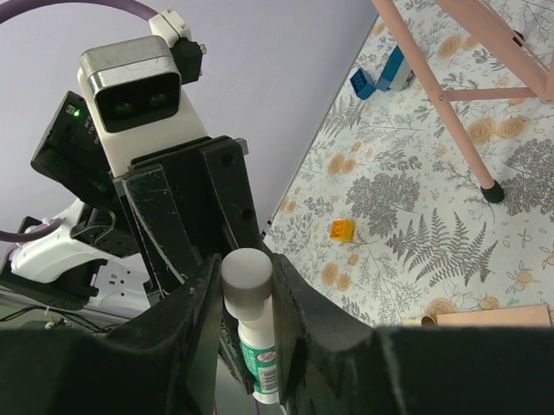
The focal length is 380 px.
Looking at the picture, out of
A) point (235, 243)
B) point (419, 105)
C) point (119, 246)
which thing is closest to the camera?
point (235, 243)

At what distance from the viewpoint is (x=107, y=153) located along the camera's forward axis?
0.655 ft

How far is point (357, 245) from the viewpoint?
23.89 inches

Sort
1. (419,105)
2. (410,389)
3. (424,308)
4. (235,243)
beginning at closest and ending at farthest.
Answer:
(410,389) < (235,243) < (424,308) < (419,105)

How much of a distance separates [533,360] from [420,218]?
524 millimetres

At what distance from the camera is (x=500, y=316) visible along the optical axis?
39.7 cm

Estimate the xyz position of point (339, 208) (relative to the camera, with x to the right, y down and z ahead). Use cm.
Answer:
(11.0, 0.3, 68.0)

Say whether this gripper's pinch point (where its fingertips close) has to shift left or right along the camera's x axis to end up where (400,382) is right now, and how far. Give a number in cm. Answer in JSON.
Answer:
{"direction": "right", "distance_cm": 2.2}

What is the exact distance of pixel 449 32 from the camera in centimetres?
61.0

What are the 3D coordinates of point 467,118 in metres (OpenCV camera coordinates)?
(0.256, -0.119, 0.523)

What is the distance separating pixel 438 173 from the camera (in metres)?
0.528

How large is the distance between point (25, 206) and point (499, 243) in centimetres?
82.4

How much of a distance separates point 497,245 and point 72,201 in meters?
0.762

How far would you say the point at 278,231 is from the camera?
83.1cm

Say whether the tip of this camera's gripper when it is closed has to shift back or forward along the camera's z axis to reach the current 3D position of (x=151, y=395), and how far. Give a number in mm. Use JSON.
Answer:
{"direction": "back", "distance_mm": 101}

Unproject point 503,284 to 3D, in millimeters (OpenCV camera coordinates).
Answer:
(237, 81, 408)

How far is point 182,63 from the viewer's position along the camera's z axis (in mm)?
188

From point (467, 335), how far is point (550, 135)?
0.488m

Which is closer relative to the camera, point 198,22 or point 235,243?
point 235,243

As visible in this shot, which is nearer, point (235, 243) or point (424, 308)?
point (235, 243)

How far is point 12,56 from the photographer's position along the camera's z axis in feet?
2.105

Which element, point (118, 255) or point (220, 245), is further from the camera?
point (118, 255)

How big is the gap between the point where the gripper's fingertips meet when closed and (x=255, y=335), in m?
0.034

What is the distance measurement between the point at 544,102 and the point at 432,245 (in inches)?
7.94

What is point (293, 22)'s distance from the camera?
0.827 metres

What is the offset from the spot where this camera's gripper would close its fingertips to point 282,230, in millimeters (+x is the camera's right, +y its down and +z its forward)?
(22, 30, 670)

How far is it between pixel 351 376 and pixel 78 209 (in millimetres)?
384
